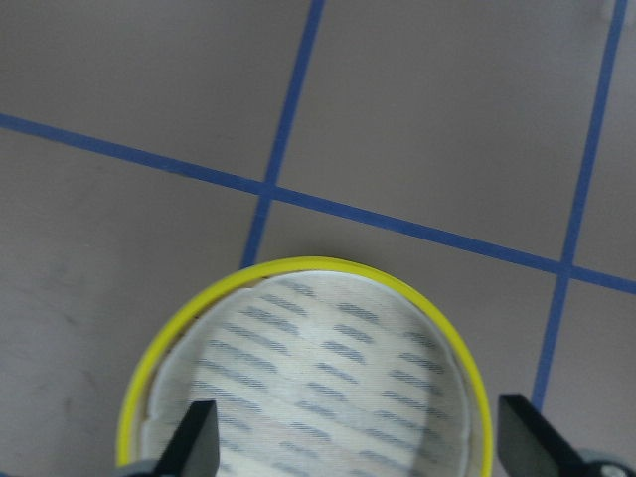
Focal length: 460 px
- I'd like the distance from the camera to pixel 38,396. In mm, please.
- 324 mm
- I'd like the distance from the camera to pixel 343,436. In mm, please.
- 308 mm
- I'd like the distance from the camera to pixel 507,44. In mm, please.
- 368 mm
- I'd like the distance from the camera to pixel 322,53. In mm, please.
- 357 mm
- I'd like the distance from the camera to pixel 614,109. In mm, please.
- 369 mm
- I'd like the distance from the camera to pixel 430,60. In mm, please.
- 362 mm
